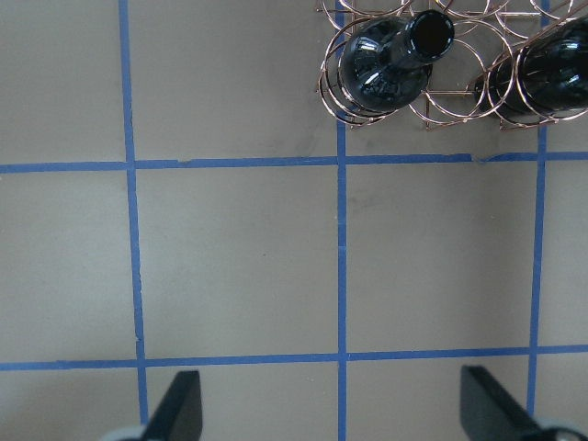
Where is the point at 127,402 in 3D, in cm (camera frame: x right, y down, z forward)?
(-20.7, 22.4, 52.4)

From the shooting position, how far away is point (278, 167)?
499mm

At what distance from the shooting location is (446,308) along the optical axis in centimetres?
52.1

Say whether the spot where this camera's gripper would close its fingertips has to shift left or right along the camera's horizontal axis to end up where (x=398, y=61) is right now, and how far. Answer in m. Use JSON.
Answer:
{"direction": "right", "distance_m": 0.054}

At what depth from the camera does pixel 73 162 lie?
493mm

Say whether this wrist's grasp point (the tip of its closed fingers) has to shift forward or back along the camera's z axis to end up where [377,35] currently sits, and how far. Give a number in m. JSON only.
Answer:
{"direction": "forward", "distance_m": 0.155}

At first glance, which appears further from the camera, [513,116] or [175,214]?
[175,214]

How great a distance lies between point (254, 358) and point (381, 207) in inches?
9.42

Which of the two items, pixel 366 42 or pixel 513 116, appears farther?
pixel 513 116

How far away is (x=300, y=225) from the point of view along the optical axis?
506mm

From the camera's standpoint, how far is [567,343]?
0.530m

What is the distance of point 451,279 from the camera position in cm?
51.7

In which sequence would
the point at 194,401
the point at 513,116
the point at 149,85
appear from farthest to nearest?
the point at 149,85 → the point at 513,116 → the point at 194,401

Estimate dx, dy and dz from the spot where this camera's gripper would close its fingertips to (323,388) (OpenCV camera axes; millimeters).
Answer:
(23, 149, 367)

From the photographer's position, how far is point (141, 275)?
50.8cm

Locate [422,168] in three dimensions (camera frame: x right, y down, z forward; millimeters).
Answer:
(148, -61, 503)

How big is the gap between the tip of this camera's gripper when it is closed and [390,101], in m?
0.235

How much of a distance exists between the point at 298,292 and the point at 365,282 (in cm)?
8.2

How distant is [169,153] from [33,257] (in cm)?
20.4

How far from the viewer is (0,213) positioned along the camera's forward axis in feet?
1.629

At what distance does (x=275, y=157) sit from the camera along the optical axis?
49.7 cm

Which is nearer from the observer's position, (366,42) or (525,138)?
(366,42)

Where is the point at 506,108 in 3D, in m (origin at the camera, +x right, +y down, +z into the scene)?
(0.215, -0.114, 0.435)

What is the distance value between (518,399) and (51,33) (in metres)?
0.707

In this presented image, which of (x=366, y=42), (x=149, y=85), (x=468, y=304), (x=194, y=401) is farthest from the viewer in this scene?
(x=468, y=304)

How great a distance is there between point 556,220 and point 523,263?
0.064 metres

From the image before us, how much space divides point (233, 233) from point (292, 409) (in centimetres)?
23.0
